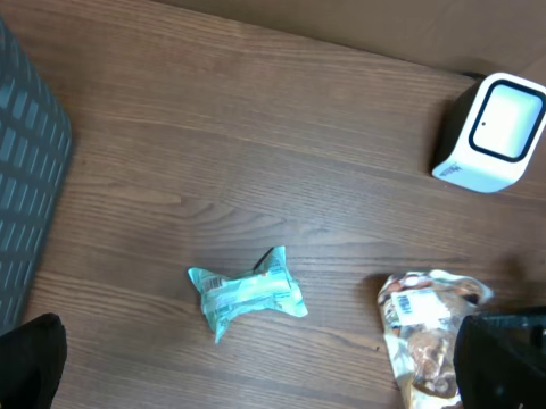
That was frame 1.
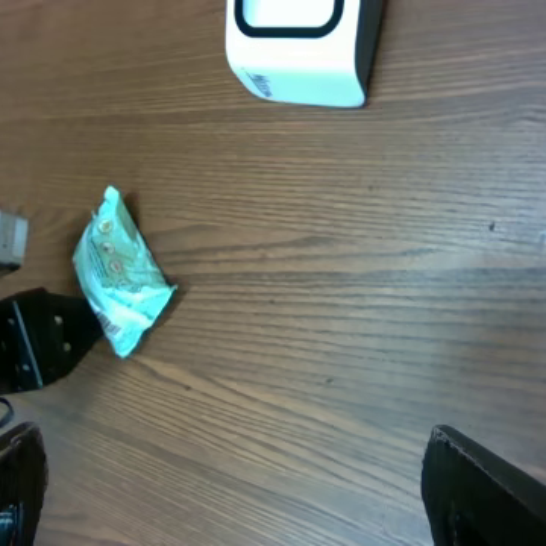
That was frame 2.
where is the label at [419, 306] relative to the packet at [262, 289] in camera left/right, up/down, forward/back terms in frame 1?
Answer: Right 0.183 m; down 0.025 m; forward 0.021 m
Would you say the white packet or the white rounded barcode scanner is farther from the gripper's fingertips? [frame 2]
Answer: The white packet
